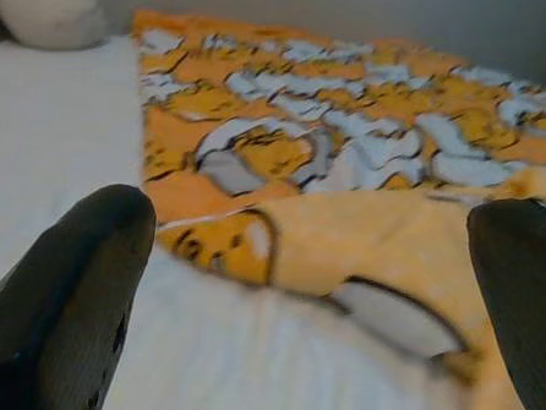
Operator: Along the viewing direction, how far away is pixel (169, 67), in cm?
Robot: ~88.9 cm
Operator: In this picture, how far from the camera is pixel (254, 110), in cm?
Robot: ~71.7 cm
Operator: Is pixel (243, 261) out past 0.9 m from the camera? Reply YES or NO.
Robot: NO
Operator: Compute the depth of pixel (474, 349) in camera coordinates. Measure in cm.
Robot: ~29.7 cm
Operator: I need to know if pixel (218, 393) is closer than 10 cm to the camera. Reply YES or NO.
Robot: NO
